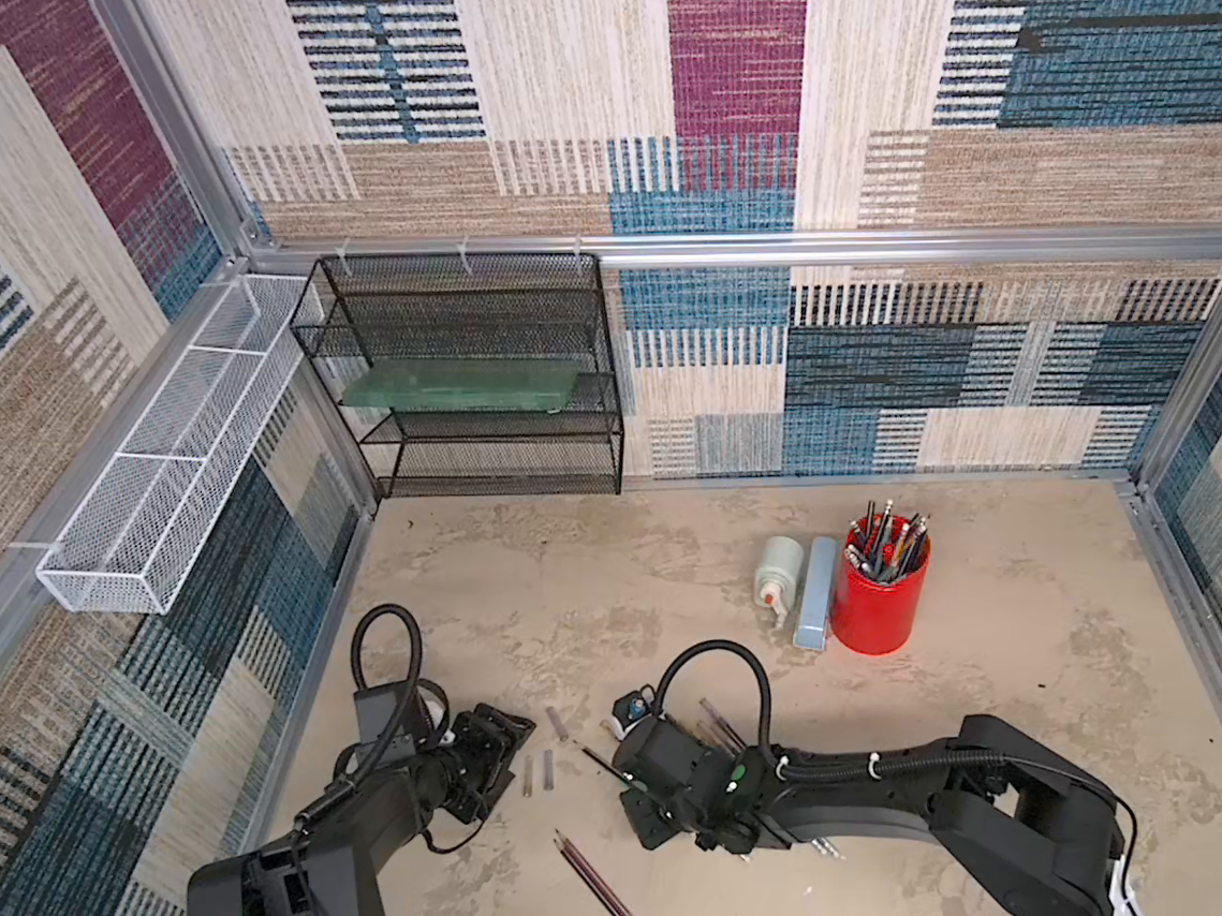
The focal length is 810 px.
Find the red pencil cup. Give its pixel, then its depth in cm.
(870, 622), 104.0 cm
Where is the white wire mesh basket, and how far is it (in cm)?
(129, 546), 71.3 cm
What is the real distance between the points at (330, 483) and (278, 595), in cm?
21.8
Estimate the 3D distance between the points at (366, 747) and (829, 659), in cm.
55.0
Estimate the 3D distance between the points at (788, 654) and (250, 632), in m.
0.651
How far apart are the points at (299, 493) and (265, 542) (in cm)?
11.1
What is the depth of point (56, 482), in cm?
69.4
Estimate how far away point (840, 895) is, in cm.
85.6
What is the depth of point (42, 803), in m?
0.677
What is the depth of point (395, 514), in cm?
119.0
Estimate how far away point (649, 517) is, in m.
1.202
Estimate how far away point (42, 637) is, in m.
0.680
